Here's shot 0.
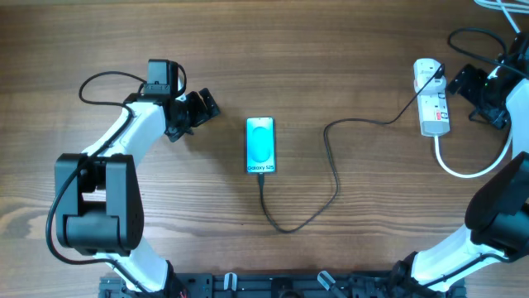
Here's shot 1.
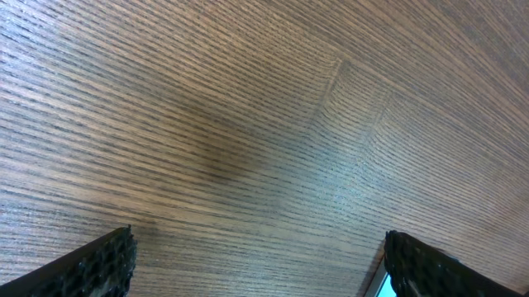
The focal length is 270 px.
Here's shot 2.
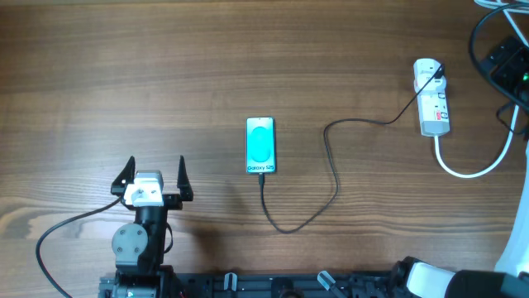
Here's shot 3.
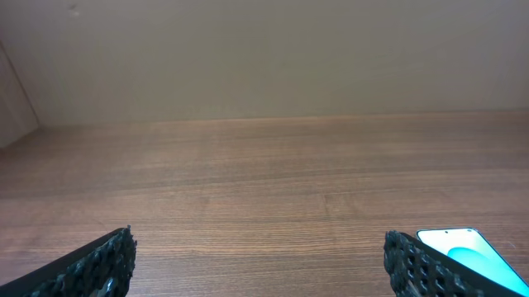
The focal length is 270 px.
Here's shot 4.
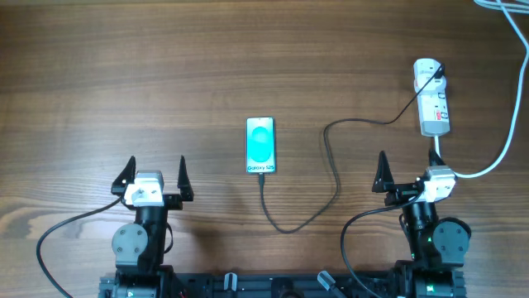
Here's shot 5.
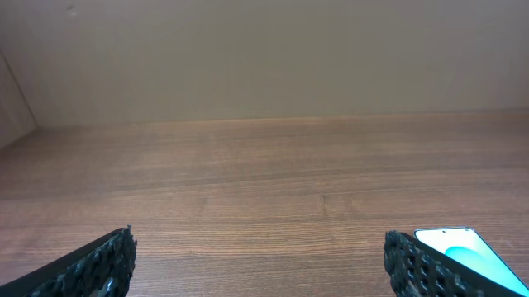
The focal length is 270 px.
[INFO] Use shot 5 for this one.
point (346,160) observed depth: 45.6 cm.
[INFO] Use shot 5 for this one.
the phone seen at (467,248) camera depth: 28.0 cm.
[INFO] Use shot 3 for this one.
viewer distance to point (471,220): 32.5 cm.
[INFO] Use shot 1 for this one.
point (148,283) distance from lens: 11.6 cm.
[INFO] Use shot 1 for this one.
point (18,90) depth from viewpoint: 8.5 cm.
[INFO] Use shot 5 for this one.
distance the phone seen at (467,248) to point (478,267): 2.4 cm.
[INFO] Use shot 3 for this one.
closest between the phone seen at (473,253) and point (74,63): The phone seen at (473,253).
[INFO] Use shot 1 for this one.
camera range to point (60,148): 9.3 cm.
